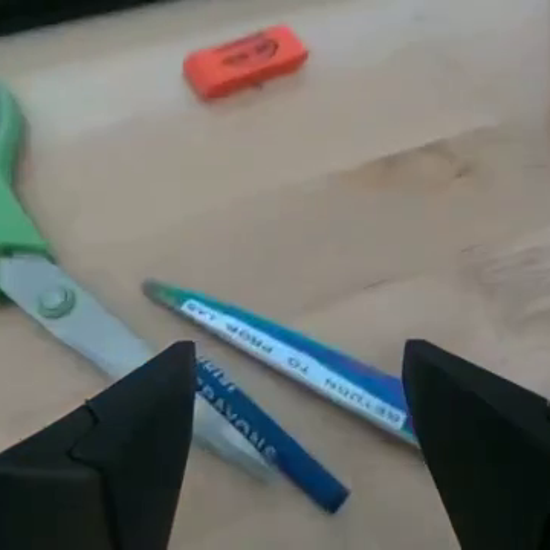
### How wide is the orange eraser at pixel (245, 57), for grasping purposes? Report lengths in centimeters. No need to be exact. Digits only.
2

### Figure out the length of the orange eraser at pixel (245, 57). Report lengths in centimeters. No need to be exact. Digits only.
5

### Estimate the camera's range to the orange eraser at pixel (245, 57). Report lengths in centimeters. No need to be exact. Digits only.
20

